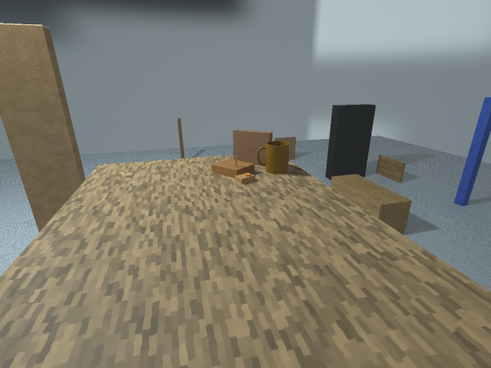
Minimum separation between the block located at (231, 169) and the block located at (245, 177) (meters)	0.014
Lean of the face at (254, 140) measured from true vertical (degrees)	0
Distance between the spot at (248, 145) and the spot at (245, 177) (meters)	0.243
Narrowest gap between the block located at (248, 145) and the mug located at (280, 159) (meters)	0.014
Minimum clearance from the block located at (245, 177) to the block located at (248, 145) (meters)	0.161
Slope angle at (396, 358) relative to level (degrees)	0
